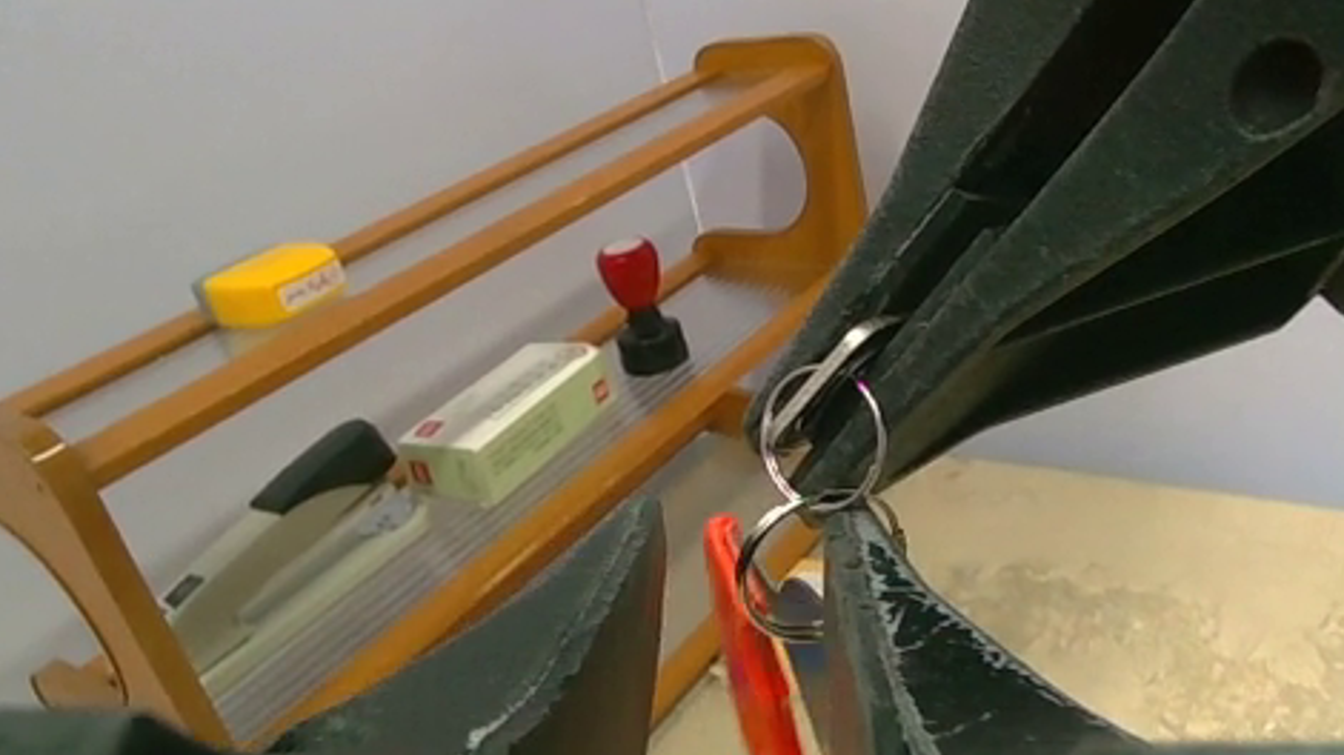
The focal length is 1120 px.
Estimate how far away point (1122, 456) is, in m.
0.772
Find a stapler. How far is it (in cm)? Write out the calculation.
Pixel: (336, 513)
Edges: (250, 509), (330, 606)
Apparent size = sqrt((330 - 250)^2 + (606 - 509)^2) = 126 px
Physical size: about 5.6 cm
Distance = focal length * physical size / apparent size = 1120 * 5.6 / 126 = 49.8 cm
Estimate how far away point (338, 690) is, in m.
0.442
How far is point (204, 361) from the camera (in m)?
0.424
